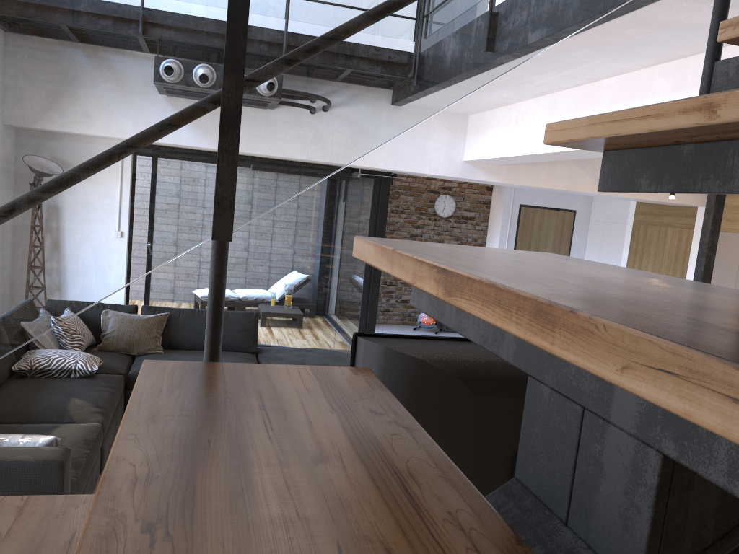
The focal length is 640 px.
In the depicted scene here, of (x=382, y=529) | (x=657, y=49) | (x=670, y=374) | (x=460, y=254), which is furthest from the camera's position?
(x=657, y=49)

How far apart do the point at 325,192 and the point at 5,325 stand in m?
6.12

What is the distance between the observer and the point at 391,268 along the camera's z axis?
2.28ft

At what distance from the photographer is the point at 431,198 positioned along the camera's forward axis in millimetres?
10169

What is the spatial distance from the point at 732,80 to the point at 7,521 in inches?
48.1

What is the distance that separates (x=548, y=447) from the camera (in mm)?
523

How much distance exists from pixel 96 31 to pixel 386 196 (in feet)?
19.9

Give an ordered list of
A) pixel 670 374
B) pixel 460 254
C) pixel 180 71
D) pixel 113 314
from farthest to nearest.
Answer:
1. pixel 113 314
2. pixel 180 71
3. pixel 460 254
4. pixel 670 374

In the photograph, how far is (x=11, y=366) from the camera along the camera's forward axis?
4.12m

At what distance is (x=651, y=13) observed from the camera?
2.83m

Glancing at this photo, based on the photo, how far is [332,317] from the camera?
23.1 ft

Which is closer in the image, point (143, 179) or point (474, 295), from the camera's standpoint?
point (474, 295)

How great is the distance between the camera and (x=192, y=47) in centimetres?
85

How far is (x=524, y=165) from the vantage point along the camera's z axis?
660 centimetres

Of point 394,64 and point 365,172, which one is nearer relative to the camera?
point 394,64

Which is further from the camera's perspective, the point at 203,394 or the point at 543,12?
the point at 543,12

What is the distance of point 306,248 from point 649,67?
13.3ft

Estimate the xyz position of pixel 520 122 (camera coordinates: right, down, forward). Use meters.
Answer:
(1.25, -1.36, 5.30)

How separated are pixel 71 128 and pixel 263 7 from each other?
0.30 metres

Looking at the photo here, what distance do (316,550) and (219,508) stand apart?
9 centimetres

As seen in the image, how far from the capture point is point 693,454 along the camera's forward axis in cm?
37

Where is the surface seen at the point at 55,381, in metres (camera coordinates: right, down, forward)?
(-2.01, 0.60, 4.09)

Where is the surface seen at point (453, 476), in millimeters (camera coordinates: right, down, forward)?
(74, 168, 567)
